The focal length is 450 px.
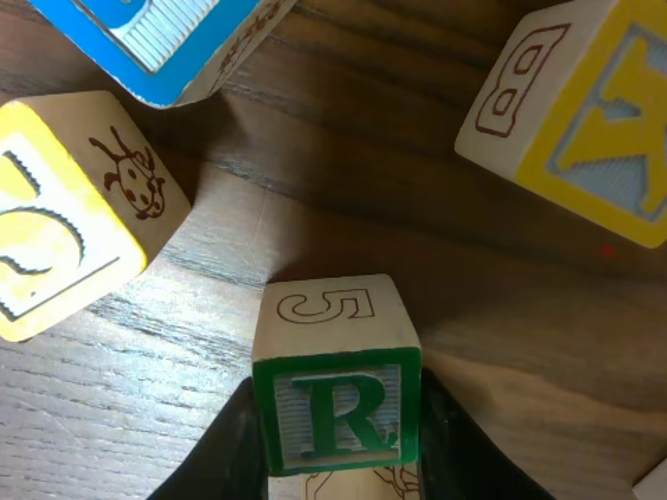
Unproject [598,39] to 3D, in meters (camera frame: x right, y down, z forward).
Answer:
(0.036, -0.029, 0.062)

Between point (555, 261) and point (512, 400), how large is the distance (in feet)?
0.136

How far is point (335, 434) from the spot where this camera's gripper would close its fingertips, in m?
0.012

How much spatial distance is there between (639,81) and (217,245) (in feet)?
0.269

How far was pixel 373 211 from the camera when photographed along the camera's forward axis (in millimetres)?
101

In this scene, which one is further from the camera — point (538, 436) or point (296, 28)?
point (538, 436)

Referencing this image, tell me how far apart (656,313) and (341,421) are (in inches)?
3.54

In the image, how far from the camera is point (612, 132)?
6.6cm

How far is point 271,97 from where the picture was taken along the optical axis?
0.090 meters

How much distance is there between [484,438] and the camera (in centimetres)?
6.6

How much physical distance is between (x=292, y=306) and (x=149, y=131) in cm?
4.6

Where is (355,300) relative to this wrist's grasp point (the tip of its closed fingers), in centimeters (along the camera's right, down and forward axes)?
(0.6, -2.4, 0.0)

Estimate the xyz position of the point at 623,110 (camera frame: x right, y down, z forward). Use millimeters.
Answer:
(42, -20, 65)

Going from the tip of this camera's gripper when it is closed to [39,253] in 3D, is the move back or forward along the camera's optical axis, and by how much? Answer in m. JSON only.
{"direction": "back", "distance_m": 0.028}

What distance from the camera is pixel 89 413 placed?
0.375ft

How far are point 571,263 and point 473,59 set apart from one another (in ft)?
0.178

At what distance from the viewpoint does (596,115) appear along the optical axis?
0.214 ft

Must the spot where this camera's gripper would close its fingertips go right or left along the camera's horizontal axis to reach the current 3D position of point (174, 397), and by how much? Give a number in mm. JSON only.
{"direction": "left", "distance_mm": 39}

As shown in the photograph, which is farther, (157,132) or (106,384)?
(106,384)

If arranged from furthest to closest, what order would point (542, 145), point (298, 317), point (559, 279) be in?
point (559, 279) → point (298, 317) → point (542, 145)

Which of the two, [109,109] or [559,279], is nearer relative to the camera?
[109,109]

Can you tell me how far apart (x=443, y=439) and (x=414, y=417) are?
1.5 cm

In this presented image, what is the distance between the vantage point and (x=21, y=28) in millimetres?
82

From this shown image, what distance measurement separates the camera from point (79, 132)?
0.068m

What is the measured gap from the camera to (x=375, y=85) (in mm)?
91

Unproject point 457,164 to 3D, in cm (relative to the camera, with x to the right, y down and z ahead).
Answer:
(2.7, -1.9, 9.8)

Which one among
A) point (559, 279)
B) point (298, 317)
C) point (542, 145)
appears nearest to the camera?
point (542, 145)
